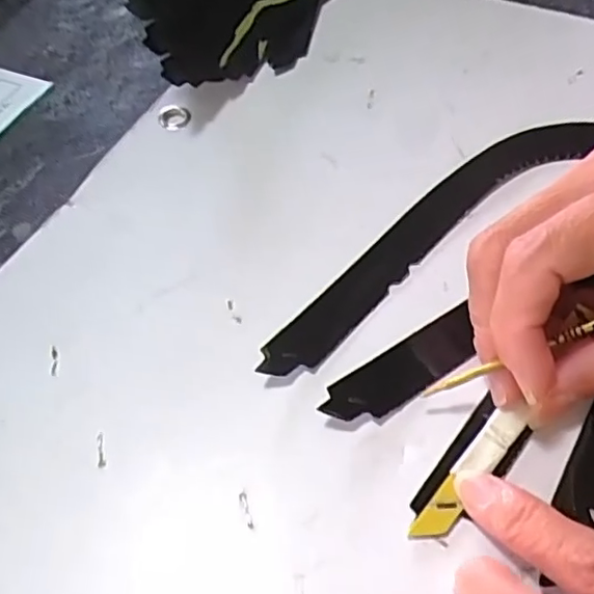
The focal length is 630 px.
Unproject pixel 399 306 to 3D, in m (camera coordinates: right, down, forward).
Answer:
(0.039, 0.004, 0.241)

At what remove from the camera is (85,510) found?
202mm

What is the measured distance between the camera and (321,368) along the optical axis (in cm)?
22.5

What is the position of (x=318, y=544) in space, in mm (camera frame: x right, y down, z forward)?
(6, 75, 192)

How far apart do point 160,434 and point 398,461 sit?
0.082 meters

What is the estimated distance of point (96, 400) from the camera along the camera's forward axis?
22.5 cm

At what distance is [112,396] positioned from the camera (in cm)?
22.6

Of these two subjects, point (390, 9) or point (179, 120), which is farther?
point (390, 9)

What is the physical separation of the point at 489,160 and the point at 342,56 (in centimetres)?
10.5

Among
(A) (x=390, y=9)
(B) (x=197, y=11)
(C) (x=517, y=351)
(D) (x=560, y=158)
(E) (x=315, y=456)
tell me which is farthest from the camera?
(A) (x=390, y=9)

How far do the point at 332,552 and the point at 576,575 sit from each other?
0.068m

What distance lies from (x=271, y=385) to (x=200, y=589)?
69mm

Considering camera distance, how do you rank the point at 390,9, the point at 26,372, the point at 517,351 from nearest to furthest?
the point at 517,351 < the point at 26,372 < the point at 390,9

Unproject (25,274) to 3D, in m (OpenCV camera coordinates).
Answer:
(-0.112, -0.009, 0.260)

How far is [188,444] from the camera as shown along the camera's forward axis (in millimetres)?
216

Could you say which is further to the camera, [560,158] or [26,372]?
[560,158]

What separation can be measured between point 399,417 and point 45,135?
228 mm

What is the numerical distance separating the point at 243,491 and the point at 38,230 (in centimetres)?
15.1

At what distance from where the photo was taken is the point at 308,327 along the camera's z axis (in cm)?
23.3

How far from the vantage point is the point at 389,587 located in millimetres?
185

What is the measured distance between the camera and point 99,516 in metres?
0.201

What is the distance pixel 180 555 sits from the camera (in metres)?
0.194

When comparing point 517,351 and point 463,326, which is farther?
point 463,326
